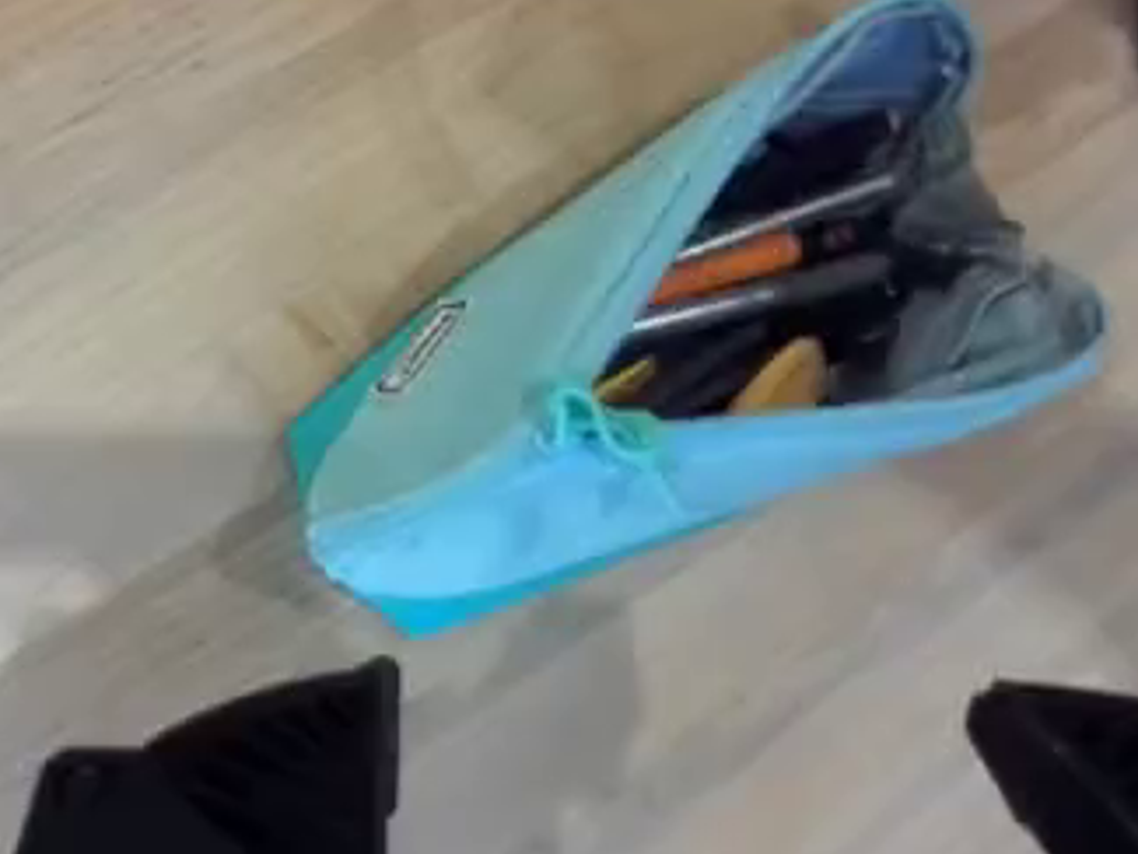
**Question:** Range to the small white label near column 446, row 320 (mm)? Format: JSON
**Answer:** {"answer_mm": 356}

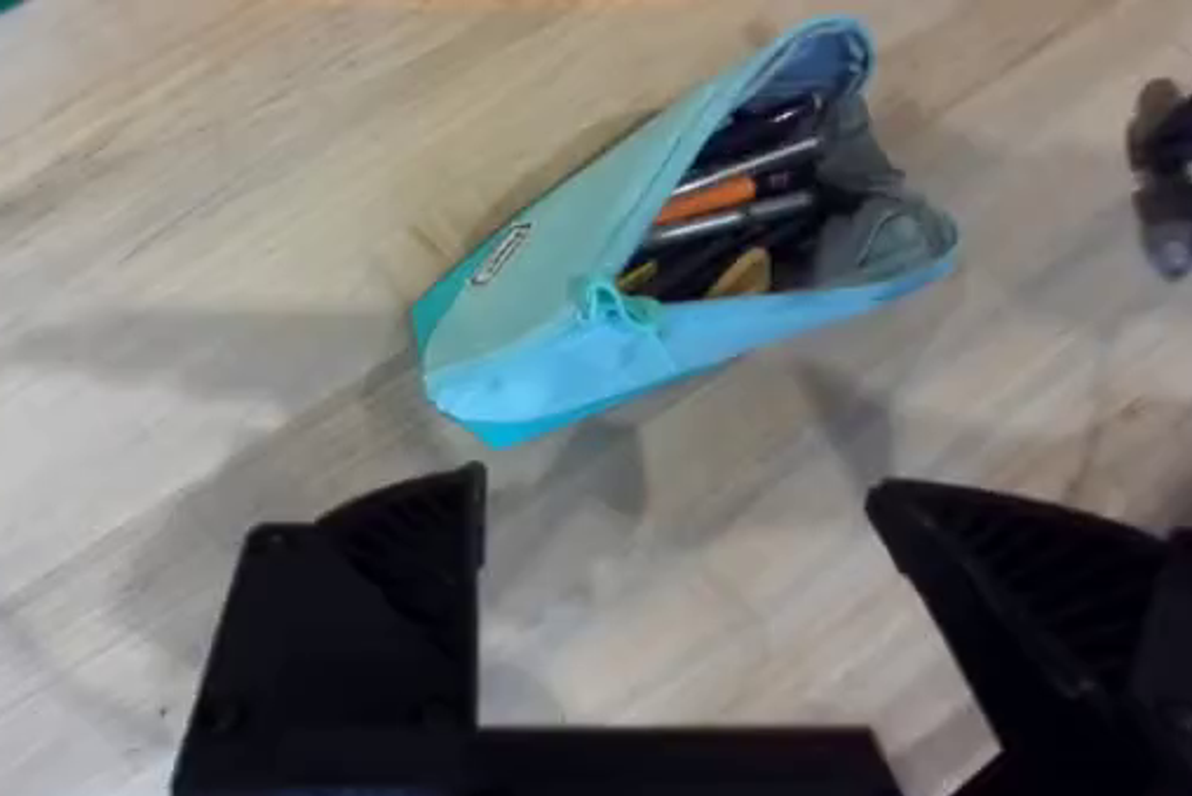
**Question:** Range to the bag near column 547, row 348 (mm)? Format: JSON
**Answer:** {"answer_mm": 313}

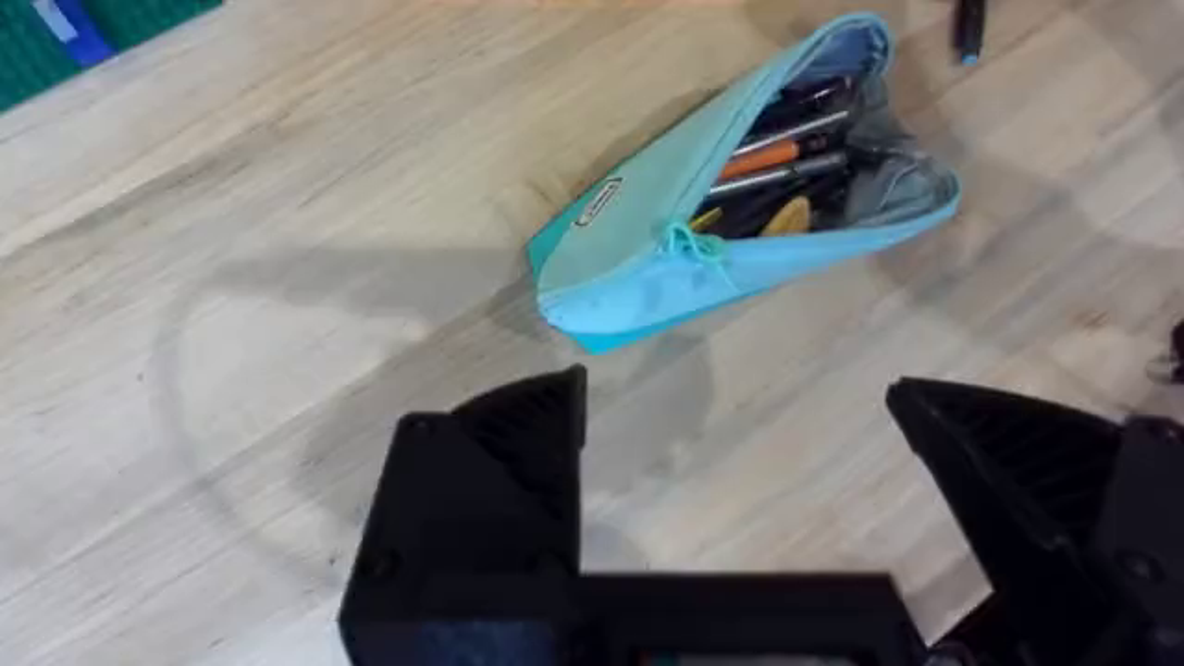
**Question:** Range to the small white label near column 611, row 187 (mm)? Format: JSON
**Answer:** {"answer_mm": 355}

